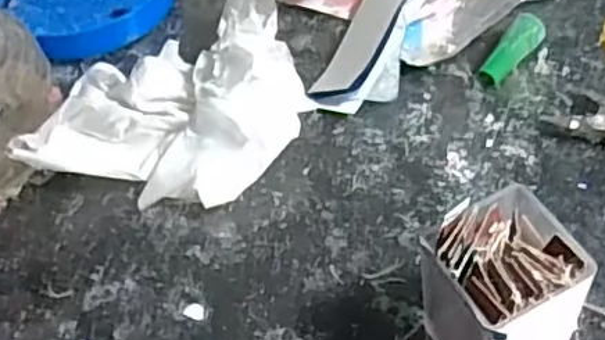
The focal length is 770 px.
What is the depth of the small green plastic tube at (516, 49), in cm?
30.3
